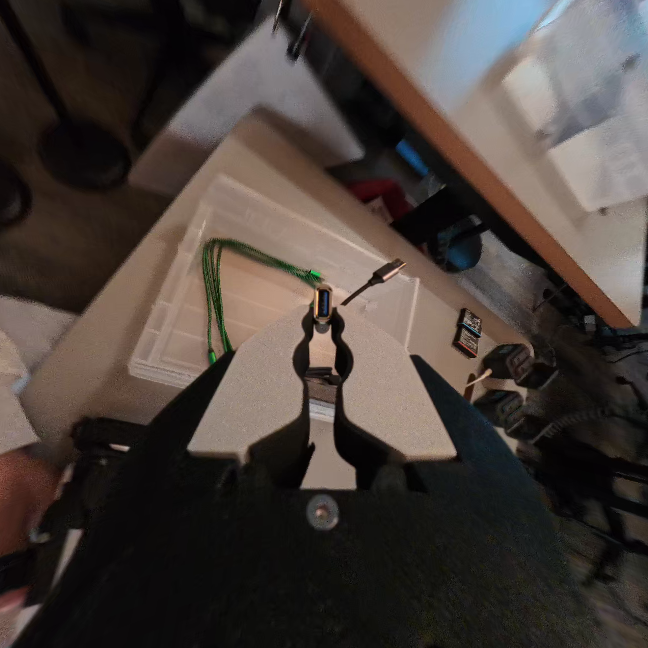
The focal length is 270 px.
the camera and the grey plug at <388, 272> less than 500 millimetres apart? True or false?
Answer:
true
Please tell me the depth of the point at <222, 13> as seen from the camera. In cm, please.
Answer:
64 centimetres
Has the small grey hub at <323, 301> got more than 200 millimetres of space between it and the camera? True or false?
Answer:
false
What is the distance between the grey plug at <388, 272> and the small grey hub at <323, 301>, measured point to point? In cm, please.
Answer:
11 centimetres
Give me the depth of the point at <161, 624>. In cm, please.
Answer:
4 centimetres
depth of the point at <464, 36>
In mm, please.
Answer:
373 millimetres
